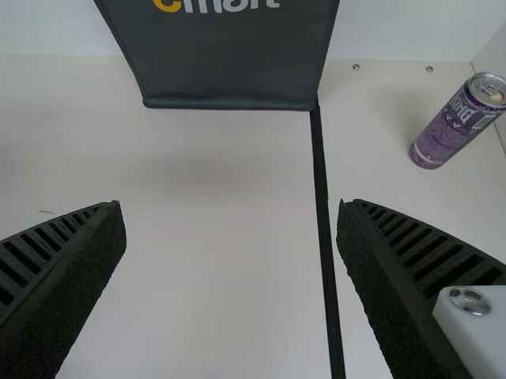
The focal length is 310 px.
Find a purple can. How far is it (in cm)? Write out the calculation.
Pixel: (455, 126)
Edges: (445, 105), (475, 137)
Apparent size = √((475 - 445)² + (137 - 105)²) = 44 px
True size ≈ 5.6 cm
Depth = focal length × true size / apparent size = 310 × 5.6 / 44 = 39.5 cm
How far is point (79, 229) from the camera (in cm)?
9.2
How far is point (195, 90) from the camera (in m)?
0.508
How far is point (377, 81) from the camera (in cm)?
57.1
